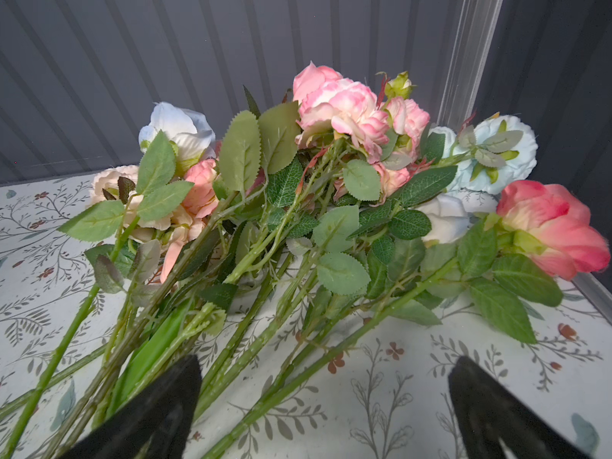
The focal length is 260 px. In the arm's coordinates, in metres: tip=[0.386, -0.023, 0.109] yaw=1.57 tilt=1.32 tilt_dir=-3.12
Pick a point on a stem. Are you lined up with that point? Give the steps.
Stem: pixel (263, 405)
Spot straight below the gripper: (332, 438)
Offset right in the picture ≈ -0.040 m
Offset up in the picture ≈ 0.011 m
Picture right, in the arm's axes = (cos(yaw), sin(yaw)) = (cos(1.57), sin(1.57)) = (0.001, 1.000)
Picture up, in the arm's axes = (-sin(yaw), cos(yaw)) = (-1.000, 0.001)
Move = offset right × picture right + offset up × picture up = -0.040 × (0.001, 1.000) + 0.011 × (-1.000, 0.001) = (-0.011, -0.040) m
New position = tip + move = (0.386, -0.023) + (-0.011, -0.040) = (0.375, -0.063) m
Length of the move = √((-0.011)² + (-0.040)²) = 0.041 m
Lined up (within 0.02 m)? 0.041 ≥ 0.02, so no
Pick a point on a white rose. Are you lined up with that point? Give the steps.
White rose: pixel (444, 211)
Spot straight below the gripper: (332, 438)
Offset right in the picture ≈ 0.099 m
Offset up in the picture ≈ 0.129 m
Picture right, in the arm's axes = (cos(yaw), sin(yaw)) = (cos(1.57), sin(1.57)) = (0.001, 1.000)
Picture up, in the arm's axes = (-sin(yaw), cos(yaw)) = (-1.000, 0.001)
Move = offset right × picture right + offset up × picture up = 0.099 × (0.001, 1.000) + 0.129 × (-1.000, 0.001) = (-0.129, 0.099) m
New position = tip + move = (0.386, -0.023) + (-0.129, 0.099) = (0.257, 0.076) m
Length of the move = √((-0.129)² + 0.099²) = 0.163 m
Lined up (within 0.02 m)? 0.163 ≥ 0.02, so no
